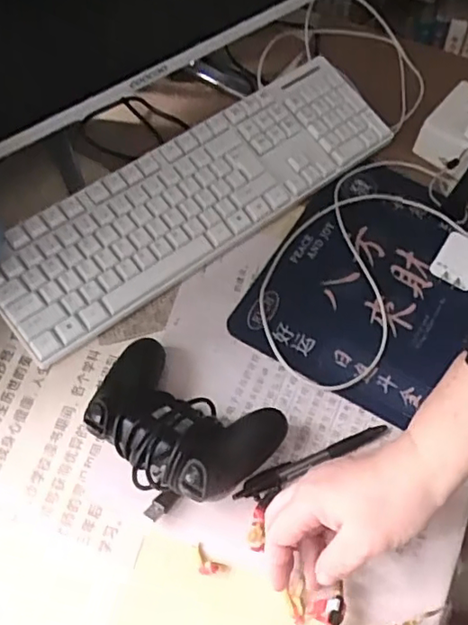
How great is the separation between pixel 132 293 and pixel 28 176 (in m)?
0.187

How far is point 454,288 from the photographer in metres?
0.575

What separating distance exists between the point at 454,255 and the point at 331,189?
0.461 feet

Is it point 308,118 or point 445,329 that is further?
point 308,118

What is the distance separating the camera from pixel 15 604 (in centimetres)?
44.6

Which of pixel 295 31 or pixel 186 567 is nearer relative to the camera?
pixel 186 567

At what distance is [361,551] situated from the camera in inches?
14.27

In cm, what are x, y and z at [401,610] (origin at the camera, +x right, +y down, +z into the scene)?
(12.6, 22.3, 43.1)

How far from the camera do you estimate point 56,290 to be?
20.86 inches

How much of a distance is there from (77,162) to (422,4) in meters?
0.508

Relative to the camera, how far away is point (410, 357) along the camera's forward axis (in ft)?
1.780

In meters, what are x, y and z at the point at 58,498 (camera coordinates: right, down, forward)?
(-0.139, 0.148, 0.474)

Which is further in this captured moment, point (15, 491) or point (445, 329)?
point (445, 329)

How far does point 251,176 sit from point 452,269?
215 millimetres

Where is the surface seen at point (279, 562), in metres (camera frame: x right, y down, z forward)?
(0.031, 0.171, 0.398)

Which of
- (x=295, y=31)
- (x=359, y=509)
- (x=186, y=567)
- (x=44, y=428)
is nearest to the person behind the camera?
(x=359, y=509)

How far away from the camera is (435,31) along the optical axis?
78.8 cm

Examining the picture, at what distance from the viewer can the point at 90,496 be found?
0.474 meters

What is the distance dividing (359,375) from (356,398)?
0.85 inches

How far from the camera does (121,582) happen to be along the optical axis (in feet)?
1.463

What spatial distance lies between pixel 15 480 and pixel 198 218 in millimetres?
281

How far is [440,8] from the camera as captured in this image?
0.789 meters

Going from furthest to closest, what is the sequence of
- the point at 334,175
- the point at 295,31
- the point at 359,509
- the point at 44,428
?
the point at 295,31 > the point at 334,175 > the point at 44,428 > the point at 359,509
